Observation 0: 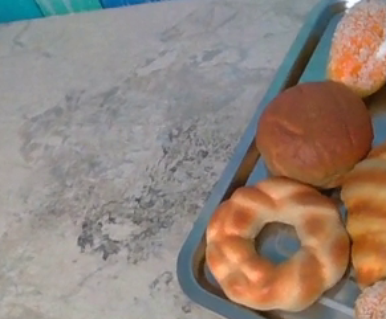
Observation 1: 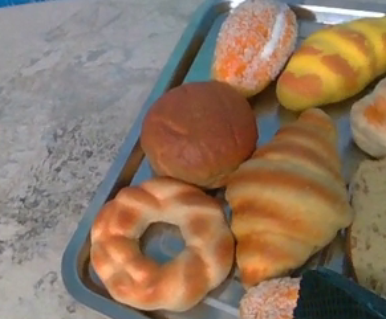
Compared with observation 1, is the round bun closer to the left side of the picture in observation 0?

no

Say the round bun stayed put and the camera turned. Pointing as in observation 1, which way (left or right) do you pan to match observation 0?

left

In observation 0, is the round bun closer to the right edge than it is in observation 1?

yes

